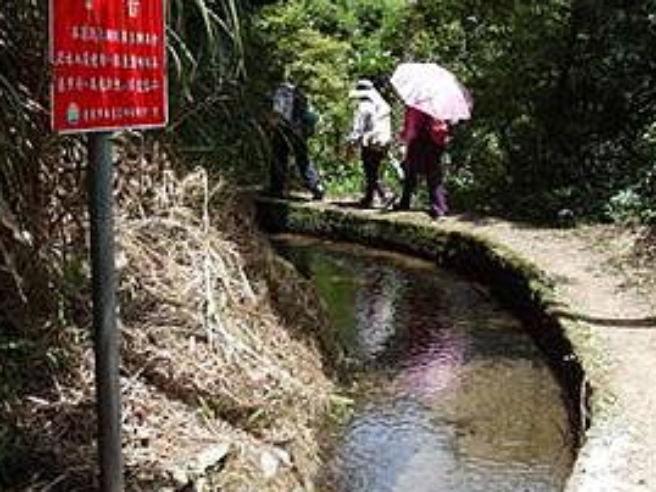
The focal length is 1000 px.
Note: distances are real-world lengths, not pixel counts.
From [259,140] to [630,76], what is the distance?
16.2ft

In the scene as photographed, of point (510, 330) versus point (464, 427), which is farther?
point (510, 330)

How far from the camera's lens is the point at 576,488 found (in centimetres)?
350

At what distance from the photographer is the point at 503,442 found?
190 inches

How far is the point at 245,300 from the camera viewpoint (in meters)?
4.72

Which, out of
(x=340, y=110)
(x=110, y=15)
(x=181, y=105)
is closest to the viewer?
(x=110, y=15)

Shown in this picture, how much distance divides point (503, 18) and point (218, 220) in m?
5.88

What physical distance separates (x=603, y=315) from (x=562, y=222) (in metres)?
3.08

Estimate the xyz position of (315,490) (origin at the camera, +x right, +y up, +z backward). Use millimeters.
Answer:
(-36, -988, -4232)

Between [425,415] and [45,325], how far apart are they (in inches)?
85.4

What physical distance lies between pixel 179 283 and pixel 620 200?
4997 millimetres

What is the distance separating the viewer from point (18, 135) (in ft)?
10.3

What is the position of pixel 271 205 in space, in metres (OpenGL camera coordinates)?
(-0.53, 0.41, -9.95)

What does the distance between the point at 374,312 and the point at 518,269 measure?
1085 millimetres

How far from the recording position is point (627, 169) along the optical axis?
872 cm

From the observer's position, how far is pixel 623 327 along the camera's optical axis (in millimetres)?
5493

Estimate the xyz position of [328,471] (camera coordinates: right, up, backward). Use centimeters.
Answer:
(1, -96, -446)

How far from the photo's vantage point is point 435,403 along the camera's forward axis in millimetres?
5388

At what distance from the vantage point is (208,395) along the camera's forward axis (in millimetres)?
4053

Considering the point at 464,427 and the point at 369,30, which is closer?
the point at 464,427

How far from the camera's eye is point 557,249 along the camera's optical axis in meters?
7.76

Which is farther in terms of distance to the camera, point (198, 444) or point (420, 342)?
point (420, 342)

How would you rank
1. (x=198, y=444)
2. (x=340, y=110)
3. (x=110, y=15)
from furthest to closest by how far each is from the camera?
(x=340, y=110), (x=198, y=444), (x=110, y=15)
